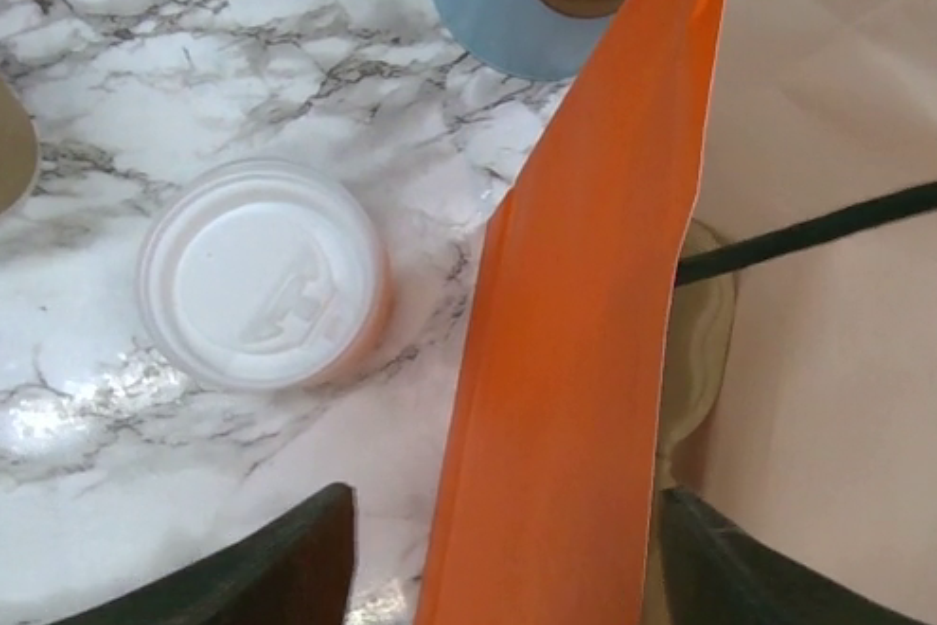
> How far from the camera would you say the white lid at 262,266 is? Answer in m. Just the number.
0.30
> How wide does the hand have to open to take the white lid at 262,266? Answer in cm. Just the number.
10
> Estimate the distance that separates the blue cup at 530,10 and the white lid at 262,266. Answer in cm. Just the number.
16
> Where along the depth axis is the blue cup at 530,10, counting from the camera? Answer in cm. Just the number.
31
